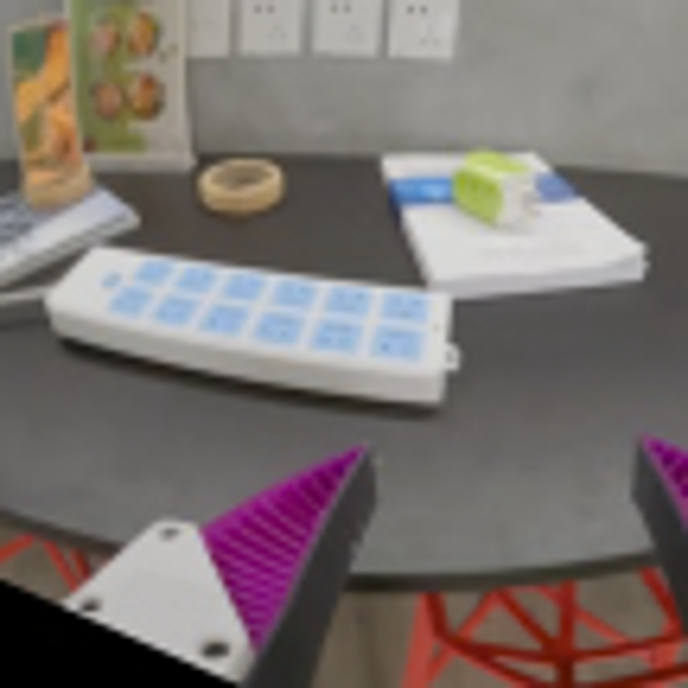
The camera's distance to the point at (213, 28) comes out to 65.4 cm.
From where the picture was taken, the point at (633, 181) is about 68.7 cm away.
The real-world distance between the point at (213, 28) and the point at (35, 79) is approximately 26.3 cm.
